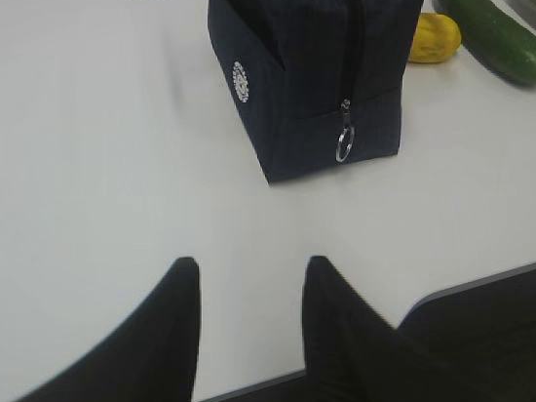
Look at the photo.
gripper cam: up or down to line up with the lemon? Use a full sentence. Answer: In the camera picture, the vertical way to aim at the lemon is up.
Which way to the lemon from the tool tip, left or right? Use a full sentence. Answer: To grasp the lemon, the jaws have to slide right.
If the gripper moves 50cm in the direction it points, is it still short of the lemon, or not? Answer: No
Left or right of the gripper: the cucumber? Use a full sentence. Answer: From the hand's current position, the cucumber is to the right.
